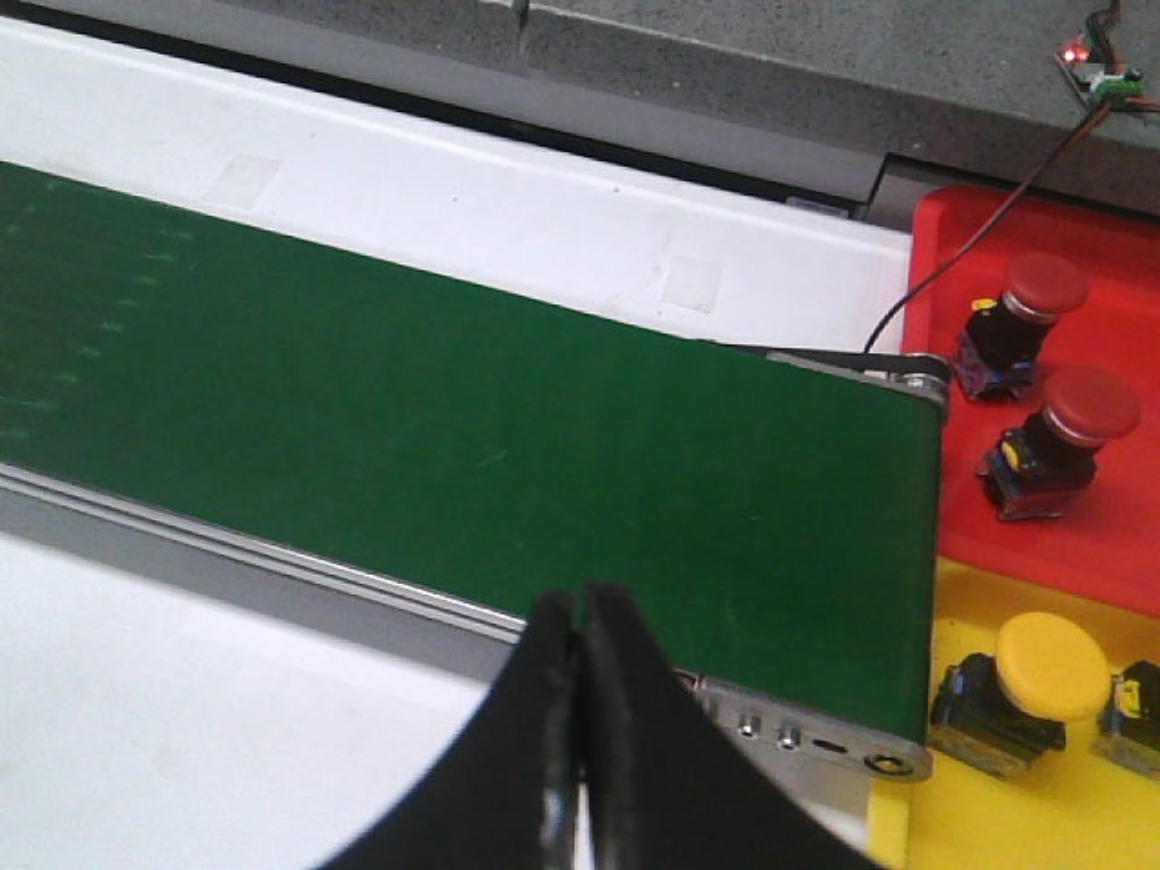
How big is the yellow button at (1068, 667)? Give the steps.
Actual size ≈ 3.6 cm
Opposite edges: (997, 667), (1108, 667)
Apparent size = 1108 - 997 = 111 px
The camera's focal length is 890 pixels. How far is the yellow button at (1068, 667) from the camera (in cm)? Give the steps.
Distance from the camera = focal length · actual size / apparent size = 890 · 3.6 / 111 = 28.9 cm
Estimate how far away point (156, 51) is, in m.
0.619
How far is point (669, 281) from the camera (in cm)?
51.3
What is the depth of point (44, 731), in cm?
34.9
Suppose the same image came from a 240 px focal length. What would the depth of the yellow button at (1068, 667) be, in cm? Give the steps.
Distance from the camera = focal length · actual size / apparent size = 240 · 3.6 / 111 = 7.8 cm
